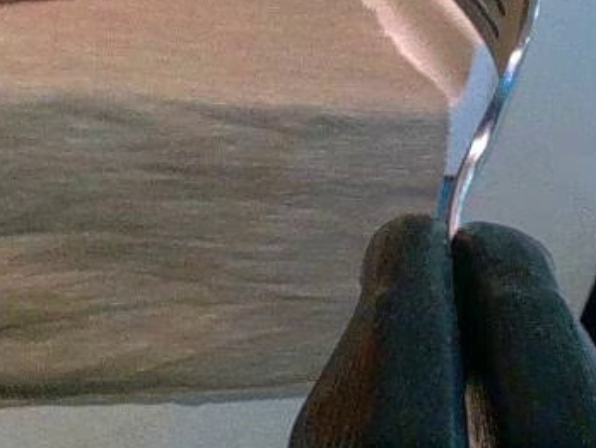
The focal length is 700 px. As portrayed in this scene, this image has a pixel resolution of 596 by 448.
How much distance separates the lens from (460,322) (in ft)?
0.254

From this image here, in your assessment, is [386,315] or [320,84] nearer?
[386,315]

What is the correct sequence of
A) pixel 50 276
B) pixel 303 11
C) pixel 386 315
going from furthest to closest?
pixel 303 11 → pixel 50 276 → pixel 386 315

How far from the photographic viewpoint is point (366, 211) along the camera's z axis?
0.328 meters

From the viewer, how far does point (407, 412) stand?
6.0 cm

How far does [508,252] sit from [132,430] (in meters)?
0.376

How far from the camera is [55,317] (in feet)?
1.148

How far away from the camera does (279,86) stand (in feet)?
1.014

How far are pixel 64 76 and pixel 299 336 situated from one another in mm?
170

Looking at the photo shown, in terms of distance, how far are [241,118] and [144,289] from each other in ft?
0.333

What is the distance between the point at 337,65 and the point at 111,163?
0.113 meters

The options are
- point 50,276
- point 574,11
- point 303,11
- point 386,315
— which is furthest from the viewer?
point 303,11

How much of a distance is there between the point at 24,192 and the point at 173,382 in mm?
140

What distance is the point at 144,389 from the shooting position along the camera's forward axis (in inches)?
15.60

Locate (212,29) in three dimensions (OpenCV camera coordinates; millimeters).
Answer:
(-43, -100, 367)

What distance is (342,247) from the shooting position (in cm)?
33.9

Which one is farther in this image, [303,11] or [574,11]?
[303,11]

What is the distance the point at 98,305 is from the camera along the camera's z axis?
0.348 m

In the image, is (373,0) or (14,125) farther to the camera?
(373,0)

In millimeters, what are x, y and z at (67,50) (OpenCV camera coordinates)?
(-101, -77, 324)

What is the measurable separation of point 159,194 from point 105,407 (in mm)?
157

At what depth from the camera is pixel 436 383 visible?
0.205 ft

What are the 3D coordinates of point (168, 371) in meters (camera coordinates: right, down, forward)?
(-0.068, 0.078, 0.385)
